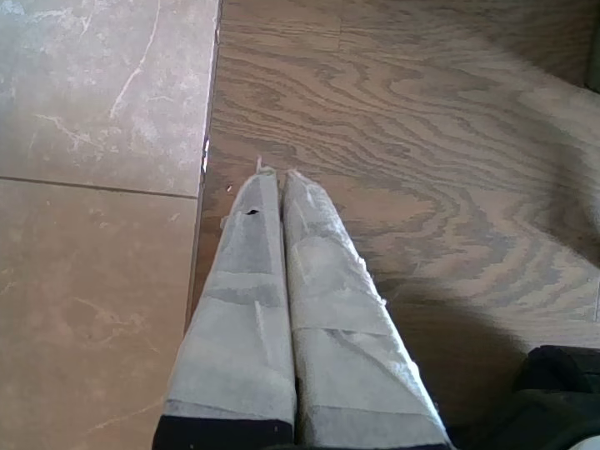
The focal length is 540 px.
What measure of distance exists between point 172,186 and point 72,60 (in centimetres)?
17.6

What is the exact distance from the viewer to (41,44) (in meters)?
0.547

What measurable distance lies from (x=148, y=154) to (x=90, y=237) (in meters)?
0.111

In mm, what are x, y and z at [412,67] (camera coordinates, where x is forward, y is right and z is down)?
(600, 121, -173)

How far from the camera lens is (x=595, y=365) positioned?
1.748ft

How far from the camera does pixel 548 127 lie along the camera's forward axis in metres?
0.621

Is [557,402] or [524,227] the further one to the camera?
[524,227]

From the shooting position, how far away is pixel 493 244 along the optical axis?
0.621 m

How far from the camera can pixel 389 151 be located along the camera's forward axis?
601 millimetres

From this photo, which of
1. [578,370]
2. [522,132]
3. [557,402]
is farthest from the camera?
[522,132]

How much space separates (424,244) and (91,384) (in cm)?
39.8

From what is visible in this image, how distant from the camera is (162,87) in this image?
566 millimetres

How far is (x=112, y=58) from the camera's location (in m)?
0.558

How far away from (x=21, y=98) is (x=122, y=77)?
0.114 metres

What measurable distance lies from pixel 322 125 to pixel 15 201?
1.138 ft

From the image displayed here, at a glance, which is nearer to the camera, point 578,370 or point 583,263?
point 578,370

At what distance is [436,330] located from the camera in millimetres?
619

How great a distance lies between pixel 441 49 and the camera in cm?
60.3

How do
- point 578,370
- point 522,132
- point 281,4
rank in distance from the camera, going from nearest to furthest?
1. point 578,370
2. point 281,4
3. point 522,132

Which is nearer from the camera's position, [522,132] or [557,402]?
[557,402]

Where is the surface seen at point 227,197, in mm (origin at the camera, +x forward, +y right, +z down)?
(582, -80, -30)

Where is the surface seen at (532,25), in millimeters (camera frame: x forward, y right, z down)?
(614, 251, -219)

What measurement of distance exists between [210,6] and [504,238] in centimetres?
41.3
